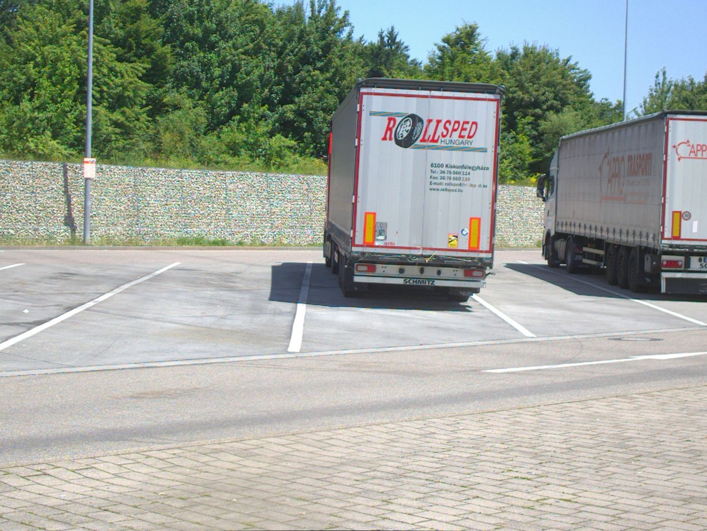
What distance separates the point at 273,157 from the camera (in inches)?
2280

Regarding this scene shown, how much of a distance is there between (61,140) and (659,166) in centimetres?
2332

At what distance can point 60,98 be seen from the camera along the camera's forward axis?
166 ft

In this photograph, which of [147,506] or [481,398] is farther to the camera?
[481,398]

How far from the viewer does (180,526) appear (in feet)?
23.2

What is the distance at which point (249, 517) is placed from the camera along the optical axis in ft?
24.0

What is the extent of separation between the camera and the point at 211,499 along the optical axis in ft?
25.5

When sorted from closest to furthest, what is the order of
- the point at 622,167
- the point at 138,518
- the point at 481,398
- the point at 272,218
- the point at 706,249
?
1. the point at 138,518
2. the point at 481,398
3. the point at 706,249
4. the point at 622,167
5. the point at 272,218

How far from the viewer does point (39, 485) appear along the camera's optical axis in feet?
26.2

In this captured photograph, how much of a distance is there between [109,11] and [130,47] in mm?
3219

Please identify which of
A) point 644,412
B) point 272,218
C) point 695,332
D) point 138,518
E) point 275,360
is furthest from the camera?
point 272,218

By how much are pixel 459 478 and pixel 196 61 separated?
48.6 metres

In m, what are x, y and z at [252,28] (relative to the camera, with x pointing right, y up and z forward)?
(-3.88, 9.05, 58.27)

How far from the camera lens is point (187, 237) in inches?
1983

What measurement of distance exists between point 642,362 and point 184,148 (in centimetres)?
3697

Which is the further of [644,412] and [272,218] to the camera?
[272,218]

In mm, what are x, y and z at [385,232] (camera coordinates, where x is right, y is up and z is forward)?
(553, 576, 26665)

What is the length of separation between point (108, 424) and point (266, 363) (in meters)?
6.31

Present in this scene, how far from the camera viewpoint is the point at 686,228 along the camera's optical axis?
1263 inches

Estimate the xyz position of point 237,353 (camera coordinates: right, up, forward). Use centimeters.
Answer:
(-142, -107, 1861)

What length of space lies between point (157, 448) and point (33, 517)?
3092 mm

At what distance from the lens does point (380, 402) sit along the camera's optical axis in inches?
518

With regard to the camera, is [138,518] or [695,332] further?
[695,332]
